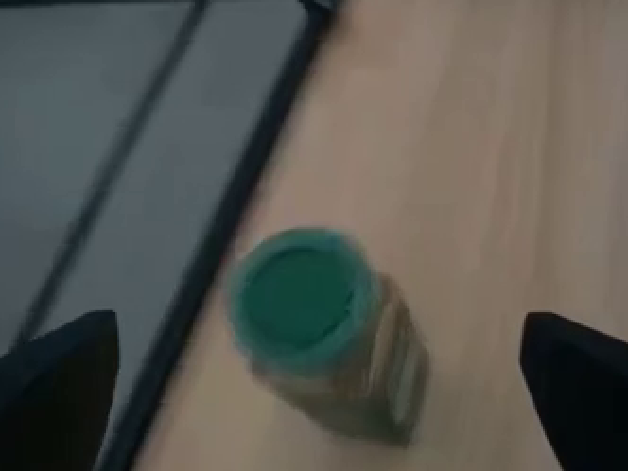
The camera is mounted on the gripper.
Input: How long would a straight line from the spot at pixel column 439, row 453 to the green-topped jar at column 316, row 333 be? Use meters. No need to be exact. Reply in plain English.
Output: In the real scene, the spot at pixel column 439, row 453 and the green-topped jar at column 316, row 333 are separated by 0.11m, point to point.
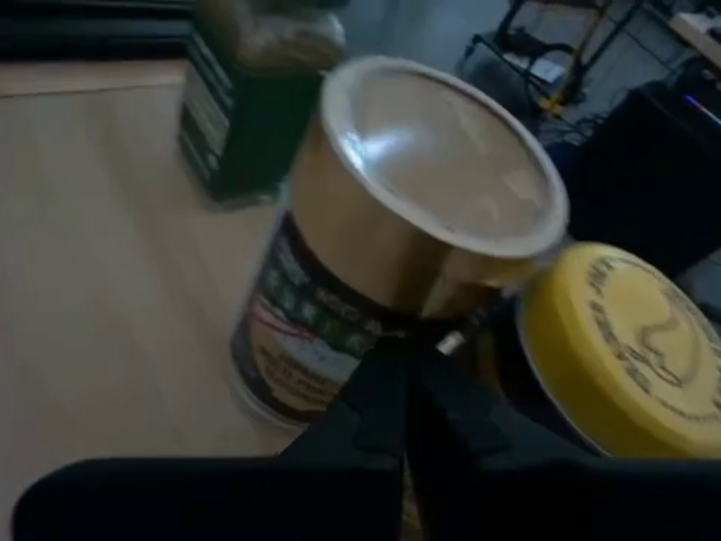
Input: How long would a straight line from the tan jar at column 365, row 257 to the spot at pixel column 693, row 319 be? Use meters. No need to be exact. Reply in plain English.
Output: In the real scene, the tan jar at column 365, row 257 and the spot at pixel column 693, row 319 are separated by 0.08m, point to point.
